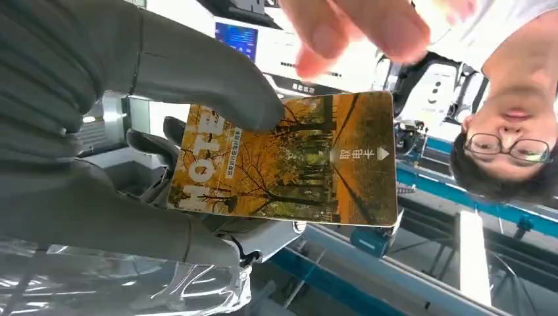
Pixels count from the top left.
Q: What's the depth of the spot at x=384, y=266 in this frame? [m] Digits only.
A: 2.21
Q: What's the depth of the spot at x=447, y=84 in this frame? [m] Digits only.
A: 1.64
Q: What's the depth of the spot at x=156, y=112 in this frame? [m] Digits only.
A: 3.18
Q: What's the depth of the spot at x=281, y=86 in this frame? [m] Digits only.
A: 7.80
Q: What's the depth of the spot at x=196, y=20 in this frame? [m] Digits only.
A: 3.24
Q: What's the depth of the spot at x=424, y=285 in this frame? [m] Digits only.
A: 2.09
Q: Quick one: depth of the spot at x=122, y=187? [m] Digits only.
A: 3.21
